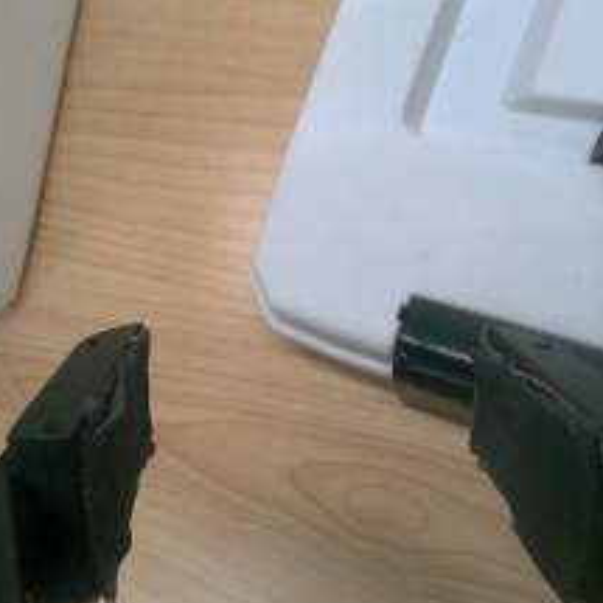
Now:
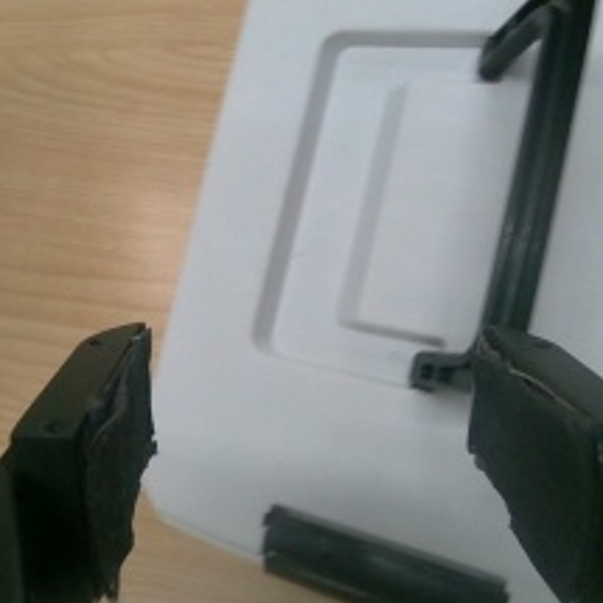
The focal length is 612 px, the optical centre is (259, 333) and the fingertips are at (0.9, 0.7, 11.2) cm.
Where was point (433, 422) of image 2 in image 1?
out of view
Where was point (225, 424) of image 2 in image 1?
[362, 211]
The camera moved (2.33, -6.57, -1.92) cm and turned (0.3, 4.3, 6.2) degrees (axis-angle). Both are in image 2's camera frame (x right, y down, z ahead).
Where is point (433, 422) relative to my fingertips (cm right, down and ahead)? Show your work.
In image 1: out of view, so can't triangulate
Depth by eye ≈ 17.4 cm
Right of the camera = (x - centre x) · depth / focal length = (433 - 259) · 17.4 / 612 = 4.9 cm
Down from the camera = (y - centre y) · depth / focal length = (422 - 333) · 17.4 / 612 = 2.5 cm
From the fingertips = (right, down, depth) - fingertips = (4.9, 2.5, 17.4) - (0.9, 0.7, 11.2) = (4.0, 1.8, 6.2) cm
If I closed now, would that point be between the fingertips? no
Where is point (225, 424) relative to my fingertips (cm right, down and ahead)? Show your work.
In image 1: (362, 211)
Lens distortion: small
Without the rotation = (362, 211) rotated by (-0.3, -4.3, -6.2) degrees = (302, 208)
Parallax in y = 208 - 424 = -216 px
Pixels from centre = 208 - 333 = -125 px
Depth = (focal length · move down - pixels from centre · move ahead) / parallax = (612 · (-6.57) - (-125) · (-1.92)) / (-216) = (-4020.84 - 240) / (-216) = -4260.84 / (-216) = 19.7 cm
Right of the camera = (x - centre x) · depth / focal length = (225 - 259) · 19.7 / 612 = -1.1 cm
Down from the camera = (y - centre y) · depth / focal length = (424 - 333) · 19.7 / 612 = 2.9 cm
From the fingertips = (right, down, depth) - fingertips = (-1.1, 2.9, 19.7) - (0.9, 0.7, 11.2) = (-2.0, 2.2, 8.5) cm
If I closed now, would that point be between the fingertips? no
